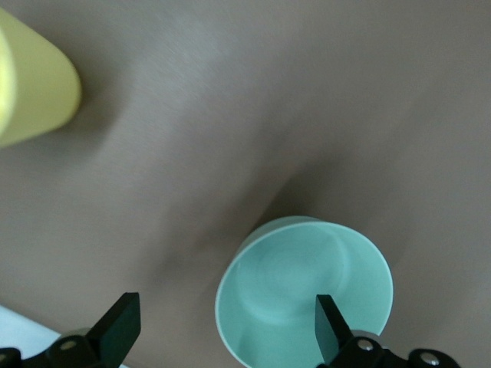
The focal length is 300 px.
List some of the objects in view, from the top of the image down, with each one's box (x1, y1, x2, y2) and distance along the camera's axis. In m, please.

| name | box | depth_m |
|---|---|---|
| yellow cup | [0, 8, 81, 146] | 0.135 |
| turquoise cup | [215, 216, 393, 368] | 0.245 |

